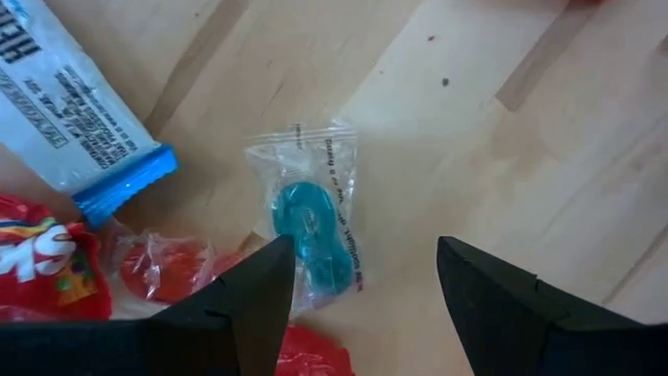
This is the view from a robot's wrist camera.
**Question:** fingertips to the red packet at [54, 286], full move in tool frame pls
**Answer:** Approximately 3.5 in left, 0.1 in down and 0.7 in back.

